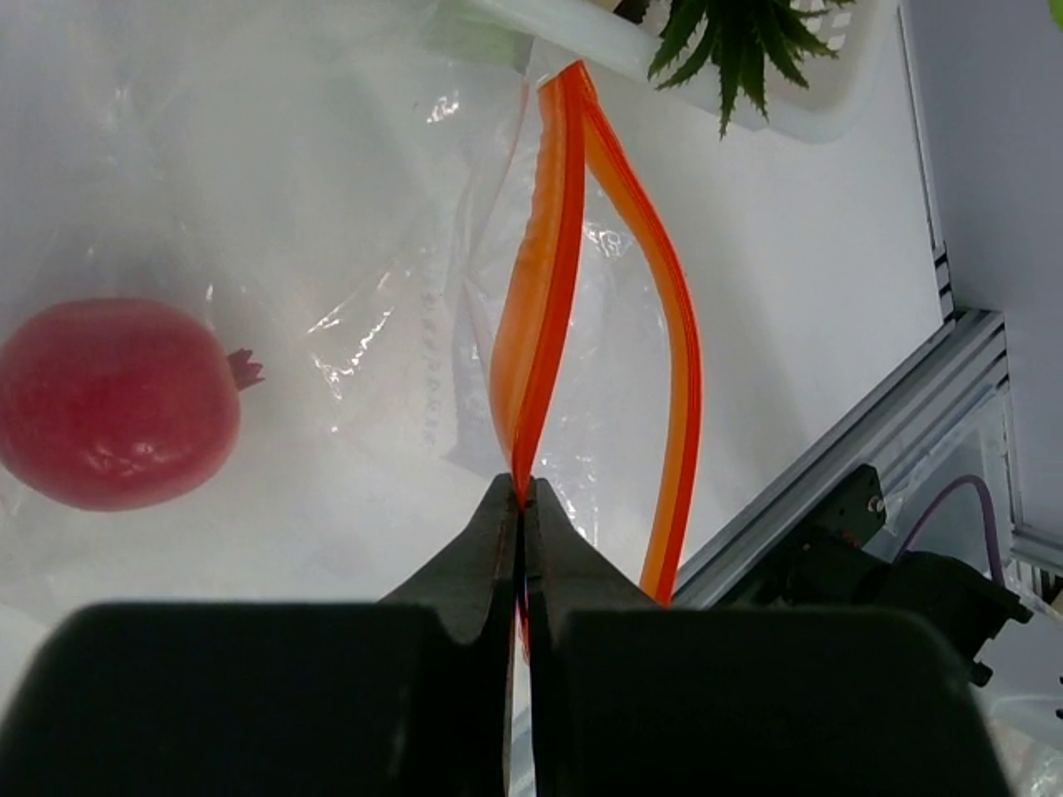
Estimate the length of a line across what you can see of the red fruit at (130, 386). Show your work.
Real span ~ 7.7 cm
Edge pixels: (130, 299), (130, 508)
Apparent span = 508 - 299 = 209 px
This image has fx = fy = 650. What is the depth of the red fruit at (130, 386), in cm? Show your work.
Distance from the camera = focal length * real span / apparent span = 650 * 7.7 / 209 = 23.9 cm
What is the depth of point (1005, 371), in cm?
62.6
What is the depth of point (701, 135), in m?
0.380
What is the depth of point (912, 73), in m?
0.470
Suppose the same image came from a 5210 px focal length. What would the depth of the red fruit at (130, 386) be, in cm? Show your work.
Distance from the camera = focal length * real span / apparent span = 5210 * 7.7 / 209 = 191.9 cm
